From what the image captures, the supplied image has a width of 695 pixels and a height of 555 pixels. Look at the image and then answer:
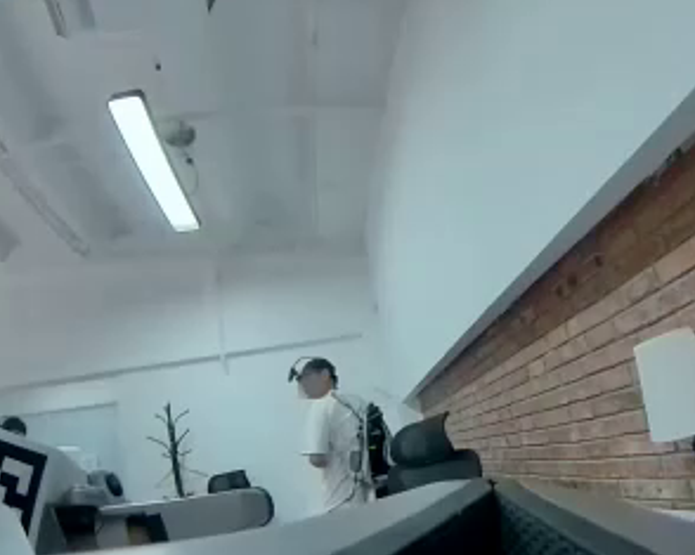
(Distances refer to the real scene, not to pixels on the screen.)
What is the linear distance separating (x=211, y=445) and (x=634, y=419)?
3.14m

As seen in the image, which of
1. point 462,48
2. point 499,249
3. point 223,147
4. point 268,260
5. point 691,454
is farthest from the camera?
point 268,260

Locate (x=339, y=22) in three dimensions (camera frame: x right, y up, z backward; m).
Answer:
(-0.135, 1.370, -1.826)

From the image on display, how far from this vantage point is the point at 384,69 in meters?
2.08

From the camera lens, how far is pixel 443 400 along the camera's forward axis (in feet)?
7.18

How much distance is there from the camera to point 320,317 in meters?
3.43

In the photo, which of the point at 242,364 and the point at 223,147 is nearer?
the point at 223,147

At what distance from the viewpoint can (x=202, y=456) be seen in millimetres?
2907

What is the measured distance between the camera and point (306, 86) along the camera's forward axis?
218.7 centimetres

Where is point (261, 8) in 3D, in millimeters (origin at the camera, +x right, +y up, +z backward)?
(-538, 1365, -1744)

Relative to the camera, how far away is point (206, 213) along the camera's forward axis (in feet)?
10.57

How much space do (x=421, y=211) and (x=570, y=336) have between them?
1.01 m

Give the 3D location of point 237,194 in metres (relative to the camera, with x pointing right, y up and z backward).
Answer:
(-0.901, 0.660, -3.054)

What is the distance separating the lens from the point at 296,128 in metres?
2.49

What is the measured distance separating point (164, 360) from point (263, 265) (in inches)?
48.94

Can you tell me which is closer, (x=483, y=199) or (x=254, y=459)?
(x=483, y=199)

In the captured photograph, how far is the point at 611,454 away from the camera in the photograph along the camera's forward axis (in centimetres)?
68.6

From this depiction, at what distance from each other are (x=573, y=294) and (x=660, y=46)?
645 mm

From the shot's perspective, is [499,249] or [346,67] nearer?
[499,249]

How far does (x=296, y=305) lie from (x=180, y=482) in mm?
1788

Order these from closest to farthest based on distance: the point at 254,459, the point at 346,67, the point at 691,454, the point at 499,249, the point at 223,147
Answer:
the point at 691,454 → the point at 499,249 → the point at 346,67 → the point at 223,147 → the point at 254,459

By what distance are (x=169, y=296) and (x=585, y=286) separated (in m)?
3.62

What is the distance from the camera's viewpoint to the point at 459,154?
1185mm
